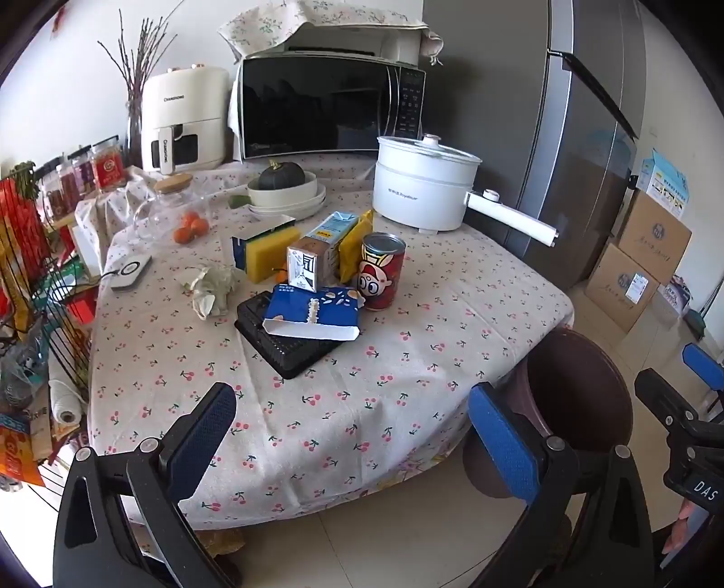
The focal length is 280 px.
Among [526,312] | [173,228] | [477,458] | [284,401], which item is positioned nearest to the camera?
[284,401]

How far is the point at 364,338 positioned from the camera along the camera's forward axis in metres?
0.328

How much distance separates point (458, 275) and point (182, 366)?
42.8 cm

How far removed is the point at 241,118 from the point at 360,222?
394 millimetres

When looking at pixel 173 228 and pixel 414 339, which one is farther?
pixel 173 228

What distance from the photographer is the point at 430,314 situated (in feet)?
1.169

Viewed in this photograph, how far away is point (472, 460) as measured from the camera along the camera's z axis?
45.2 cm

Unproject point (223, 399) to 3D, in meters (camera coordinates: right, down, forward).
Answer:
(-0.051, 0.037, 0.096)

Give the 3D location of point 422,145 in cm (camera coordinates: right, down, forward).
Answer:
(14.7, -34.2, 51.3)

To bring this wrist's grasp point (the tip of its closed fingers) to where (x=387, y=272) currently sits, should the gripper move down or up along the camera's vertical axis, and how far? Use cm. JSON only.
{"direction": "up", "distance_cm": 7.3}

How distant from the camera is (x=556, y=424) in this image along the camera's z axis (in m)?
0.449

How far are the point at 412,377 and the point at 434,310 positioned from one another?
0.119 meters

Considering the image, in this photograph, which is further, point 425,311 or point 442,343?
point 425,311

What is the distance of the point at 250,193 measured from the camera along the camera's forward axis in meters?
0.504

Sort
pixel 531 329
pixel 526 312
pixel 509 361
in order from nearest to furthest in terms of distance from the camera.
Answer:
pixel 509 361 < pixel 531 329 < pixel 526 312

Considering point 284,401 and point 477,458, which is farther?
point 477,458

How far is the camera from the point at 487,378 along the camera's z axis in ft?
0.934

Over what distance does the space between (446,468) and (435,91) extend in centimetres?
109.0

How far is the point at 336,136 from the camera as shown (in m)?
0.581

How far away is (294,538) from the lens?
1.158 feet

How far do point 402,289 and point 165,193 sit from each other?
1.516 feet

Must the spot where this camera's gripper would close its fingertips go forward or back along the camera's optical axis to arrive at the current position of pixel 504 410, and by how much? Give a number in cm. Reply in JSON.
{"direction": "back", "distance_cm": 4.6}

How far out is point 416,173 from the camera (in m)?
0.484

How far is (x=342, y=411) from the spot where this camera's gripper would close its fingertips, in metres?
0.129

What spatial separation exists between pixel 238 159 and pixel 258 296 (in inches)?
18.78

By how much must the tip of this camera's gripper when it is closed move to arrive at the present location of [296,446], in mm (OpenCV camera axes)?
(-49, 87, 83)

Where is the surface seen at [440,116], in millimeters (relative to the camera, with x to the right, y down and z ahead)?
(288, -627, 733)
